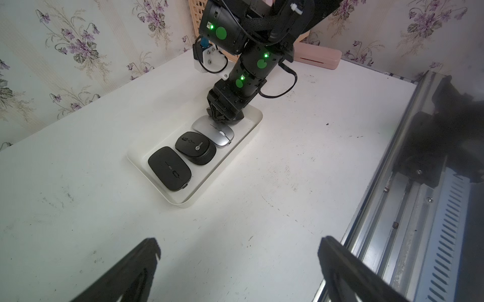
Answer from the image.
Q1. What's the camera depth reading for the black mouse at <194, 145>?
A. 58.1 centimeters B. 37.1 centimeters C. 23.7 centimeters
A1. B

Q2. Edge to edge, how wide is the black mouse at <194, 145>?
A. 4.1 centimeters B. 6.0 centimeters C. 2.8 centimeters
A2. B

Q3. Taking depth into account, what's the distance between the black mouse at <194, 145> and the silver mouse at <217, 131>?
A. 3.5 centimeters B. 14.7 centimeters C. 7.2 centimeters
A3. C

